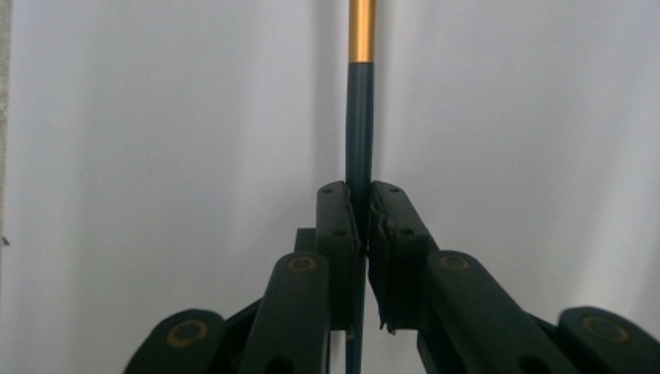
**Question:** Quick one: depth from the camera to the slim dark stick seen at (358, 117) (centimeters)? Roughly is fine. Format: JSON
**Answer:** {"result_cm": 9}

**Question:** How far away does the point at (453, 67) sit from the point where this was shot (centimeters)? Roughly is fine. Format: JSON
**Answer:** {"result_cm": 11}

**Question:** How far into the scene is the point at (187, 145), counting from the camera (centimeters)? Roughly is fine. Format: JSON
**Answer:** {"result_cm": 12}

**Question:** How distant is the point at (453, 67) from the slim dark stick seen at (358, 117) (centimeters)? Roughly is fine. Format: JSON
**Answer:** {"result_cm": 5}

